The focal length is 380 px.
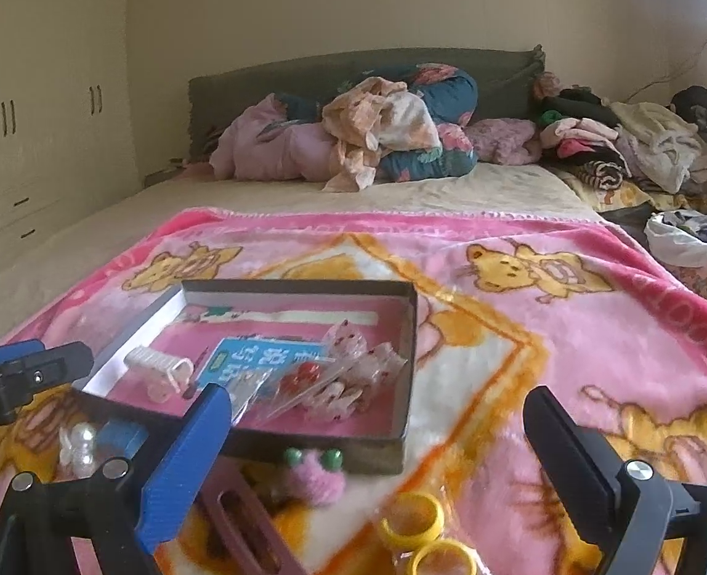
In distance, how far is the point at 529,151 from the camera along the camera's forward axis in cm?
150.5

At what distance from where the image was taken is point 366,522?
198 mm

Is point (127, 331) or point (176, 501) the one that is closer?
point (176, 501)

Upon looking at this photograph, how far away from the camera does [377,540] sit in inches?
7.33

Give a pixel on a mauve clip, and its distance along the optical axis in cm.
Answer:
[255,542], 17.9 cm

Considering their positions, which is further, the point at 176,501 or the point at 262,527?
the point at 262,527

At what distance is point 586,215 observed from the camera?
30.32 inches

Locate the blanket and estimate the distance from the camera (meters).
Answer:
(658,350), 0.295 meters

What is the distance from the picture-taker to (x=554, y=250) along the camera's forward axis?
1.838ft

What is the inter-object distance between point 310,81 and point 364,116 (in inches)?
39.76

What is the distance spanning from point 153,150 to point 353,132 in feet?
7.053

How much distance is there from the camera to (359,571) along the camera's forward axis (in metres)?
0.170

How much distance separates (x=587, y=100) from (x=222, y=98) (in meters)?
2.082

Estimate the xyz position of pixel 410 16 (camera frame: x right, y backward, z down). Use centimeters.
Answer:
(31.0, -179.8, -159.7)

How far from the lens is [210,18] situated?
2.003 m

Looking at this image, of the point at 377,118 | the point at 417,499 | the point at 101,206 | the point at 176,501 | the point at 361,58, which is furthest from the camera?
the point at 101,206

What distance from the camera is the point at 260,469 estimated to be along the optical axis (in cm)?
23.9

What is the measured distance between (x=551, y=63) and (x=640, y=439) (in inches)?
88.84

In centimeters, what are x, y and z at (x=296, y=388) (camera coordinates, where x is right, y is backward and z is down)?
(-4.3, -27.4, 7.5)
